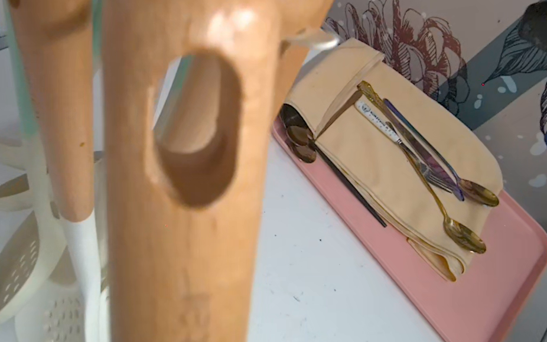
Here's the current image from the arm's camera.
The depth of the point at (334, 188) is 23.7 inches.
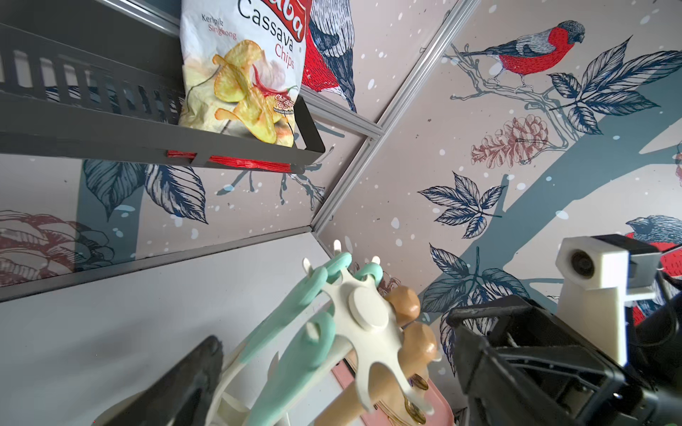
The depth of the point at (578, 44) is 20.9 inches.
